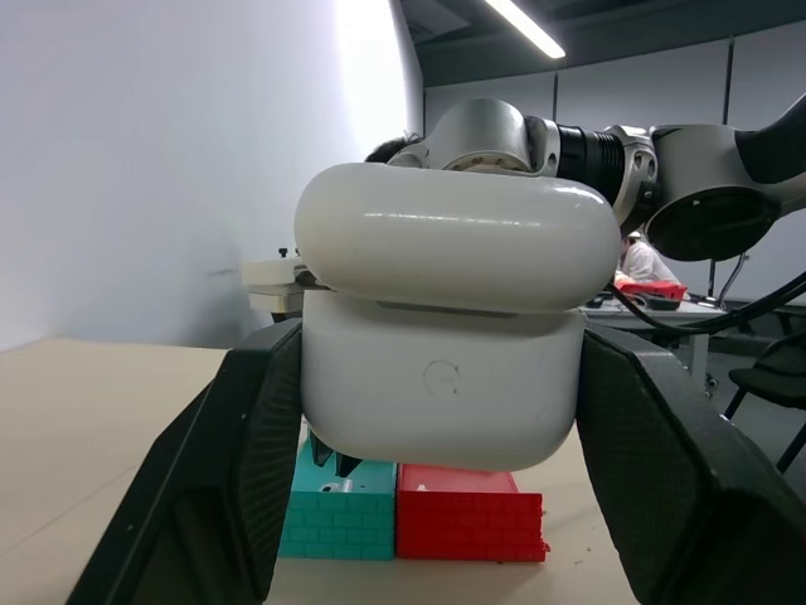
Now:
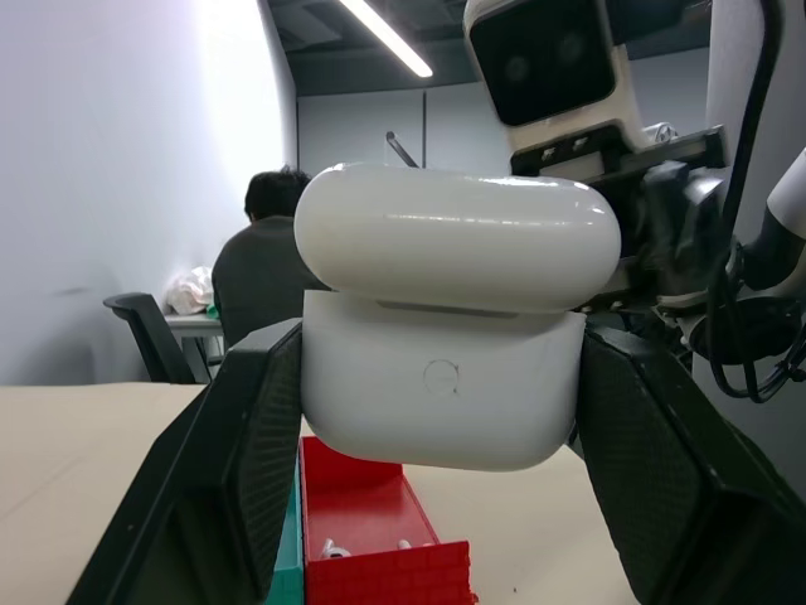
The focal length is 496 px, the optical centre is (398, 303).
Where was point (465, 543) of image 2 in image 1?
[538, 496]
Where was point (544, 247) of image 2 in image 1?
moved
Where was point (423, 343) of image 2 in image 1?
moved
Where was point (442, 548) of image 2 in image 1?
[516, 497]
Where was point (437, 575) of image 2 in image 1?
[511, 520]
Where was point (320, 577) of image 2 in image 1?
[407, 506]
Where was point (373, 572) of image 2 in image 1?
[453, 508]
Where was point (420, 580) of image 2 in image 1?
[494, 522]
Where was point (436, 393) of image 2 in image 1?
moved
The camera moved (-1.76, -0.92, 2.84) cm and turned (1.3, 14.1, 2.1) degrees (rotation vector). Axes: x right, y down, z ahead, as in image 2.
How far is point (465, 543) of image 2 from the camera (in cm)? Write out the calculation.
Same point in image 1: (538, 496)
Lens distortion: small
Corrected for the turn = (538, 496) rotated by (-1.3, -14.1, -2.1) degrees = (420, 498)
Parallax in x = 420 - 465 = -45 px
Pixels from centre = 420 - 398 = 22 px
Depth = (focal length * move right - pixels from centre * move ahead) / parallax = (496 * (-1.76) - 22 * 2.84) / (-45) = (-872.96 - 62.48) / (-45) = -935.44 / (-45) = 20.8 cm
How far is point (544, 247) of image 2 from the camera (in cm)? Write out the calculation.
Same point in image 1: it moved, so can't triangulate
Depth by eye ~ 7.5 cm
